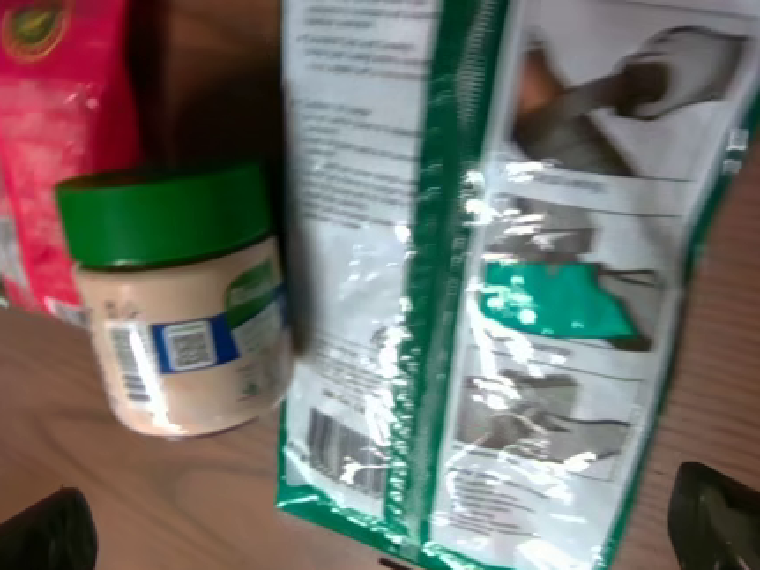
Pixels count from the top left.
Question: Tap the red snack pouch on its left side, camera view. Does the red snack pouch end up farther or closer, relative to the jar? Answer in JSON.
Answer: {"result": "closer"}

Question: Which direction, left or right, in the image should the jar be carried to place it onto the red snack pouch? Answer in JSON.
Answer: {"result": "left"}

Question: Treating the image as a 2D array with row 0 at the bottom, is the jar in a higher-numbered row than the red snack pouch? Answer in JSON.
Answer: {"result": "no"}

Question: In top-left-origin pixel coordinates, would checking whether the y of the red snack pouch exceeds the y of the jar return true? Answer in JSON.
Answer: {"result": "no"}

